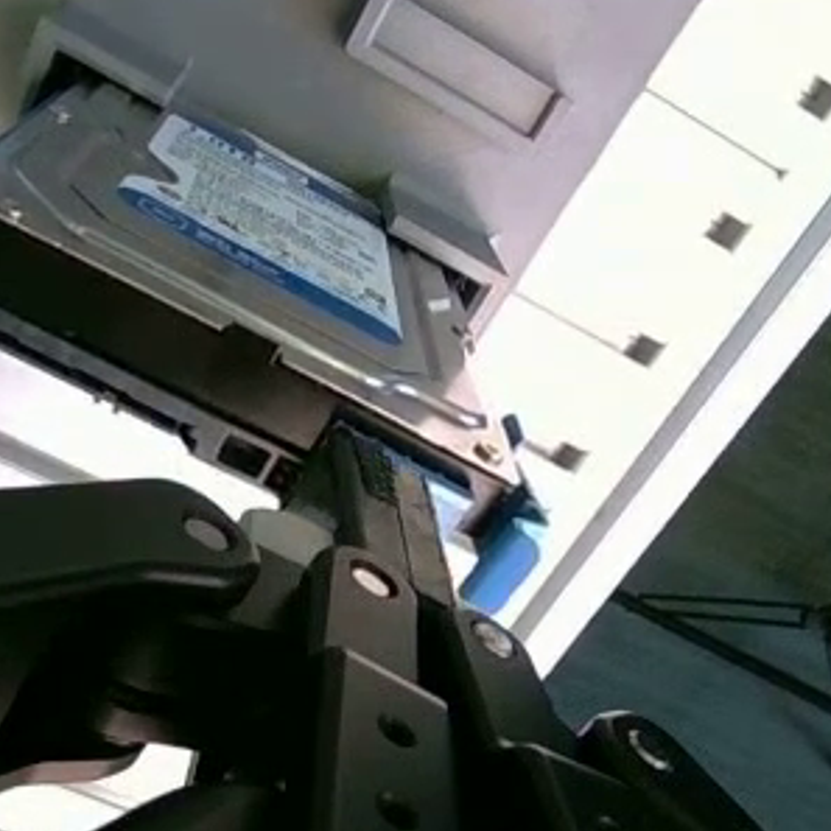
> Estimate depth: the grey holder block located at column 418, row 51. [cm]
Roughly 27.5 cm
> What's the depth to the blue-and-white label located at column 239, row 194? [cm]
Roughly 23.1 cm
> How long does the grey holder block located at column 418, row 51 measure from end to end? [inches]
Roughly 2.2 in
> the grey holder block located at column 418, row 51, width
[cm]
Roughly 1.8 cm
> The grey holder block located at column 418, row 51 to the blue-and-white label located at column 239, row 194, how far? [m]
Roughly 0.080 m
